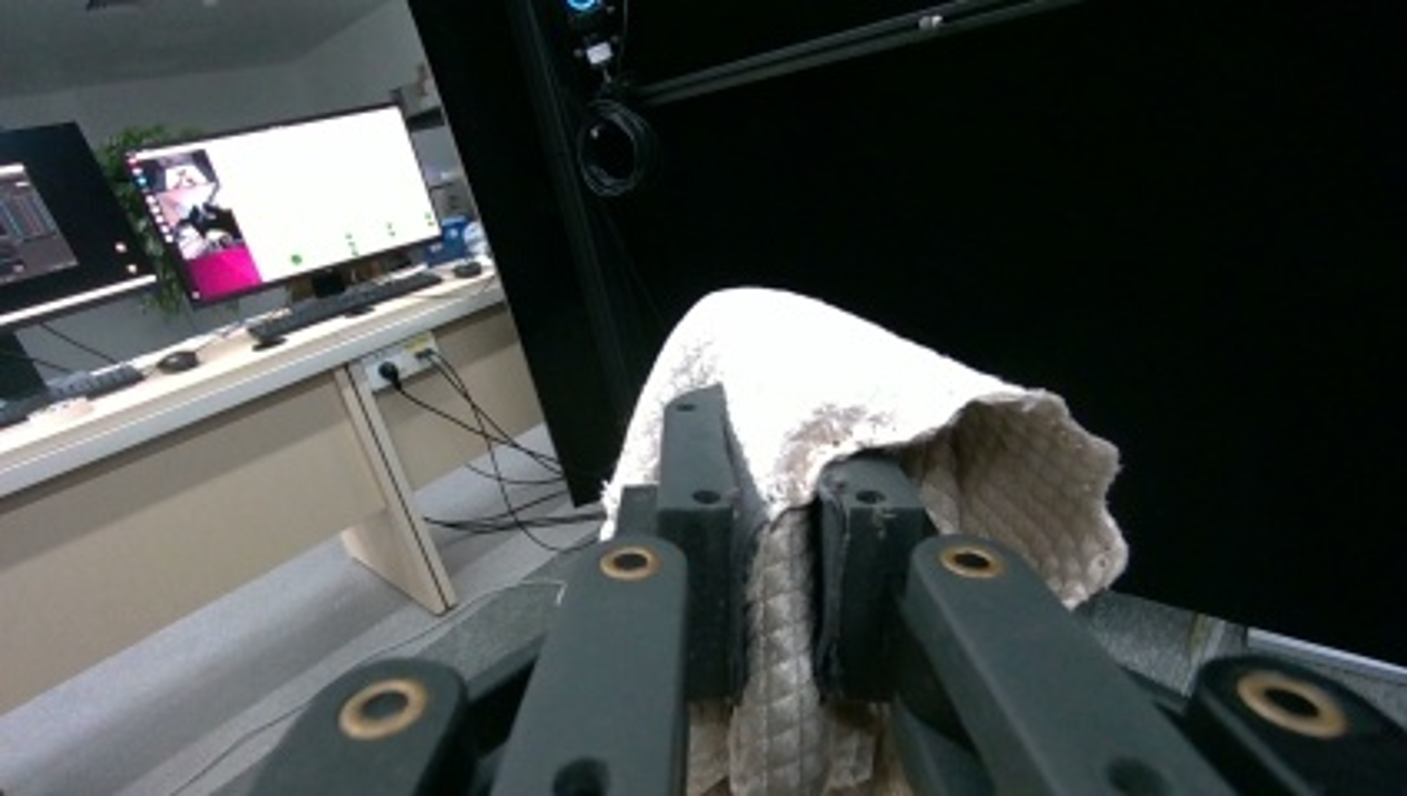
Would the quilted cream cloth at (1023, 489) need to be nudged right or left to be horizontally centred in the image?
left

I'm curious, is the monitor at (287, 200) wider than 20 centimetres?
yes

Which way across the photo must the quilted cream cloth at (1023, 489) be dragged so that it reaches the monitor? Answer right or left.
left

